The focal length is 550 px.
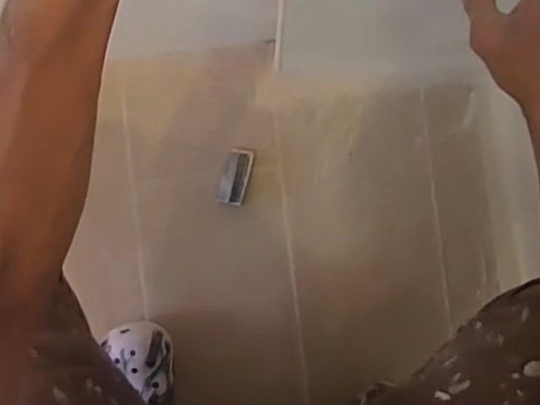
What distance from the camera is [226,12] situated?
2.282 ft

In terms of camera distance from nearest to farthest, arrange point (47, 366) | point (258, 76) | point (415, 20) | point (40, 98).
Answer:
1. point (40, 98)
2. point (47, 366)
3. point (415, 20)
4. point (258, 76)

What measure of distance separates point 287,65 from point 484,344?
0.426 metres

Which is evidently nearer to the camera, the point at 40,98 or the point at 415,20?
the point at 40,98

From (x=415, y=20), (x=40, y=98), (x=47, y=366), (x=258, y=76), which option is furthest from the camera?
(x=258, y=76)

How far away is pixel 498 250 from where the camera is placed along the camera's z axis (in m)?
0.713

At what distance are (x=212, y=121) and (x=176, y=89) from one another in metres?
0.061

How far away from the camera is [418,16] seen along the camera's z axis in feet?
2.107

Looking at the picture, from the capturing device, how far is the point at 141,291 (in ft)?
2.365

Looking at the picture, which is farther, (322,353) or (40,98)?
(322,353)

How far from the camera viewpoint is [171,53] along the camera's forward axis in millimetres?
709

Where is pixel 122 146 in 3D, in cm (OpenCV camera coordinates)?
(-19.4, -7.3, 71.9)

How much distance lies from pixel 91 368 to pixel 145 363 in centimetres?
21.4

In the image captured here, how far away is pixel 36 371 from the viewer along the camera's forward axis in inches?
16.71

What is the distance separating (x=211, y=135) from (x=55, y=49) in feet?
1.596

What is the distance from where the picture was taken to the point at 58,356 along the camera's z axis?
0.437 meters

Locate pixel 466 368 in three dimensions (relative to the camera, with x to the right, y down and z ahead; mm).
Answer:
(155, 132, 433)

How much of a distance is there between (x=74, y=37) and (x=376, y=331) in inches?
22.69

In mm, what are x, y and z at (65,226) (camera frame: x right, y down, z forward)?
(-117, 14, 315)

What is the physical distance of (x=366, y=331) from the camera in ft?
2.354

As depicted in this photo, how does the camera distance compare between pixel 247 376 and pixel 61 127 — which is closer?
pixel 61 127

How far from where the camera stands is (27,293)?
308 mm

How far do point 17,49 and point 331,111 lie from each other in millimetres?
516
